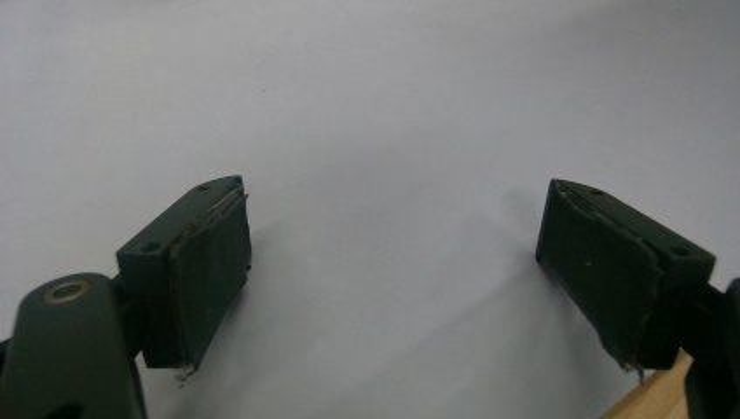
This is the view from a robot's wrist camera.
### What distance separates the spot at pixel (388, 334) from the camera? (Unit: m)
0.094 metres

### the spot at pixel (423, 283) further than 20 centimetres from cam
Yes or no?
no

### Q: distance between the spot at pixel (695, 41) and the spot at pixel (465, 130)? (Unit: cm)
12.7 centimetres

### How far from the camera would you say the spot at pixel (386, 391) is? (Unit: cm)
8.7 centimetres

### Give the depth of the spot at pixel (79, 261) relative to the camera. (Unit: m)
0.103 metres

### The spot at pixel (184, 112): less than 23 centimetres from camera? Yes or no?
yes

